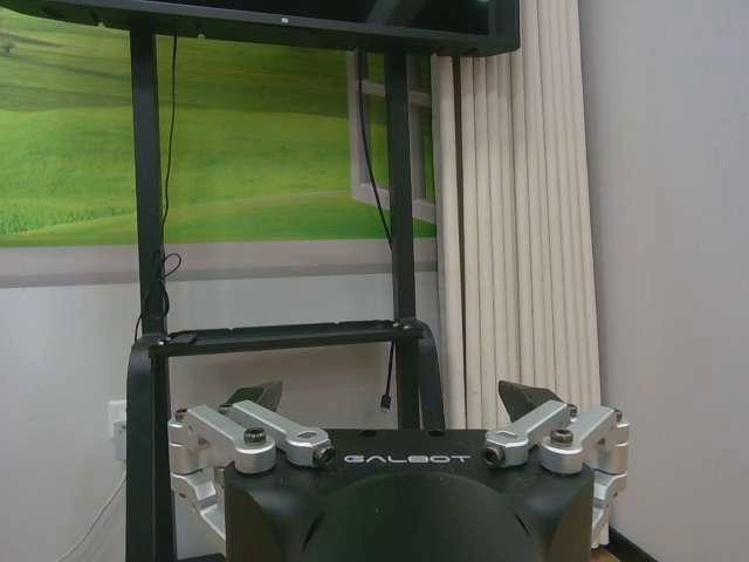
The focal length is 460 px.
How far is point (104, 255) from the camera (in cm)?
100.6
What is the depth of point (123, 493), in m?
0.999
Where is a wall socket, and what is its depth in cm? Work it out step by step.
Pixel: (115, 422)
Edge pixels: (117, 401), (117, 459)
Size in pixels = 459 - 401 = 58 px
True size ~ 13.0 cm
Distance from the camera = focal length * true size / size in pixels = 460 * 13.0 / 58 = 103.1 cm
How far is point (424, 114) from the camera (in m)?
1.142
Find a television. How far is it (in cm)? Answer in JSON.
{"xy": [466, 28], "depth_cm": 93.1}
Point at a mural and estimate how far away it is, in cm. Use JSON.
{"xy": [261, 172], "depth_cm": 106.9}
